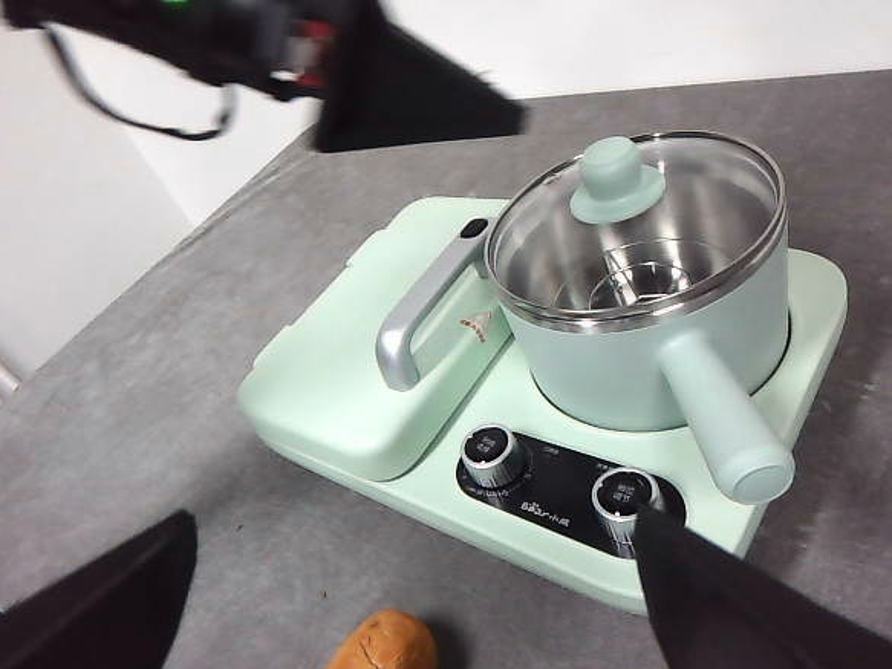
For alignment with the lid located at [649, 225], is a rightward move of the end effector required?
=> yes
If the hand keeps moving straight where it points, how far until the fingertips are level with the lid located at [649, 225]?
=> 276 millimetres
